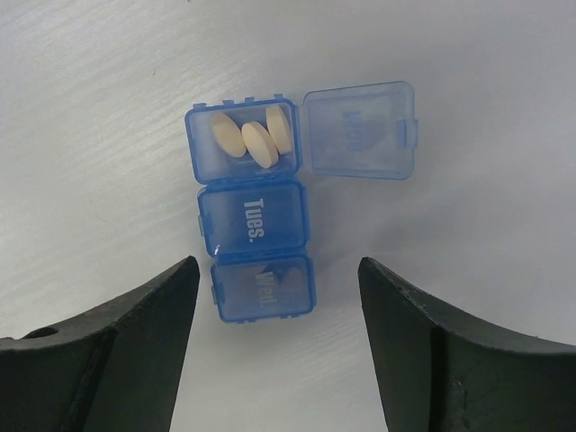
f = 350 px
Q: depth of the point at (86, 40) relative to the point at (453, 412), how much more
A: Roughly 6.3 cm.
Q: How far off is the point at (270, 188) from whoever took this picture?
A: Roughly 12.9 cm from the viewpoint.
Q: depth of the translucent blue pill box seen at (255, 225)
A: About 13.2 cm.
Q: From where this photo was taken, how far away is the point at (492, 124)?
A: Close to 14.3 cm.
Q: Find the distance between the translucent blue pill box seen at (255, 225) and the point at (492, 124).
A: Just about 10.5 cm.
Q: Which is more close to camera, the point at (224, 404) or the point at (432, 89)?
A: The point at (432, 89) is in front.
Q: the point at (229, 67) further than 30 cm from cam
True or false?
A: False
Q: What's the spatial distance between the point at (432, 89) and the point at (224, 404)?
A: 17.9 cm
